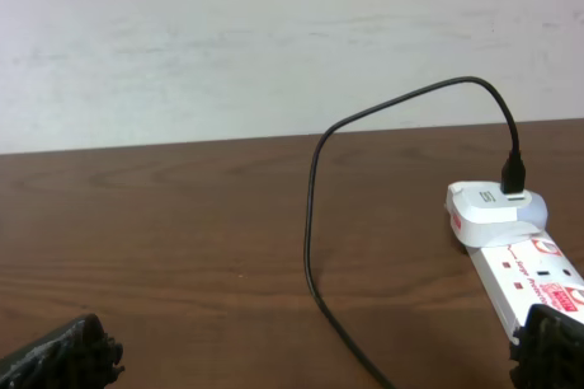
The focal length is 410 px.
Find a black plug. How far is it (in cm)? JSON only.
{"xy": [513, 174], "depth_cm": 32.6}
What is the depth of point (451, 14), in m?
0.519
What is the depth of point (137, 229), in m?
0.439
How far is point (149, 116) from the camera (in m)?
0.611
